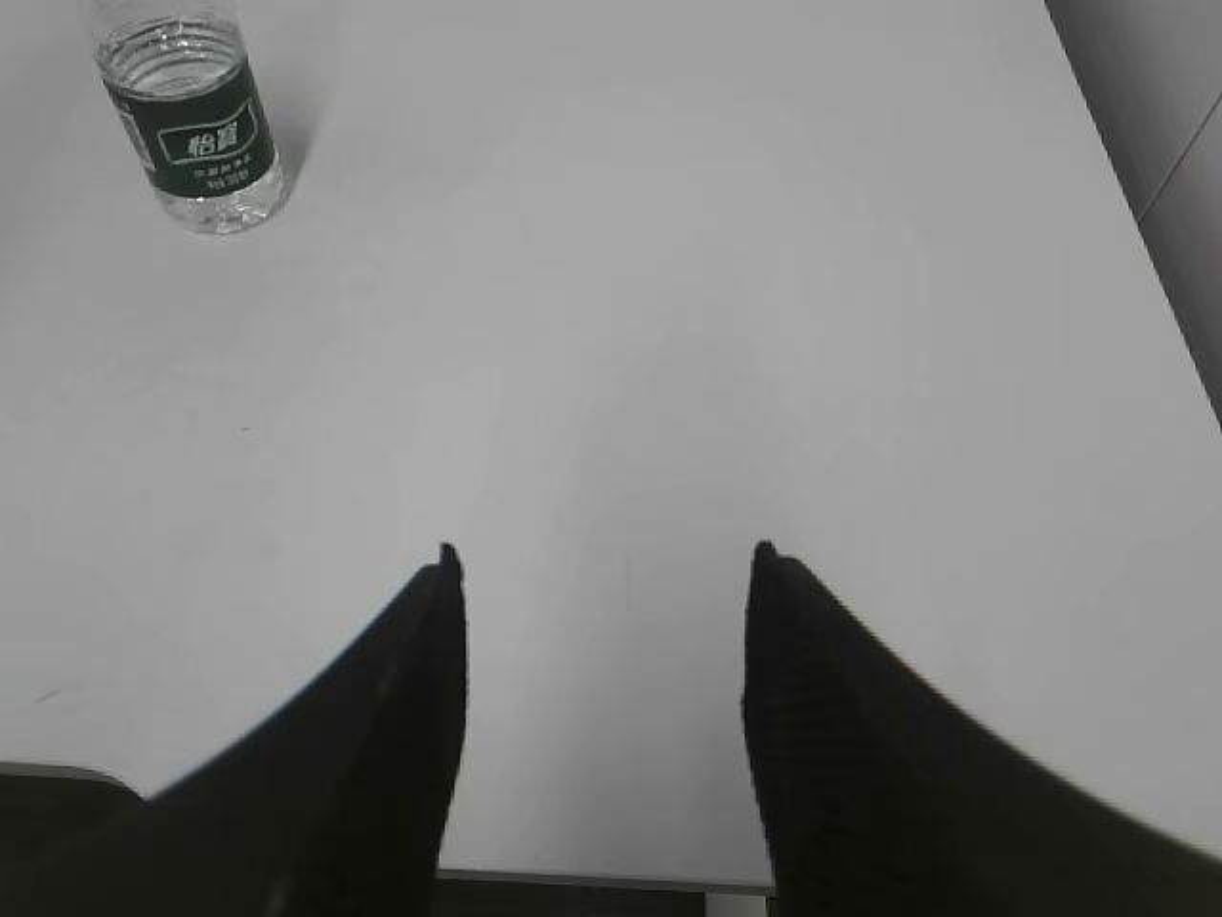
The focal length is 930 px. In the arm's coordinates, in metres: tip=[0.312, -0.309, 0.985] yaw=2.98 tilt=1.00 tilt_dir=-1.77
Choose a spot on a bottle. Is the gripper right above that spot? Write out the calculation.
Bottle: at (189, 123)
Going straight down, the gripper lands at: (556, 868)
Error right in the picture ≈ -0.158 m
Error up in the picture ≈ 0.280 m
Picture right, in the arm's axes = (cos(yaw), sin(yaw)) = (cos(2.98), sin(2.98)) = (-0.987, 0.161)
Picture up, in the arm's axes = (-sin(yaw), cos(yaw)) = (-0.161, -0.987)
Move = error right × picture right + error up × picture up = -0.158 × (-0.987, 0.161) + 0.280 × (-0.161, -0.987) = (0.111, -0.302) m
Goal = tip + move = (0.312, -0.309) + (0.111, -0.302) = (0.423, -0.611) m
Distance to move = √(0.111² + (-0.302)²) = 0.322 m
Lined up (within 0.02 m)? 0.322 ≥ 0.02, so no
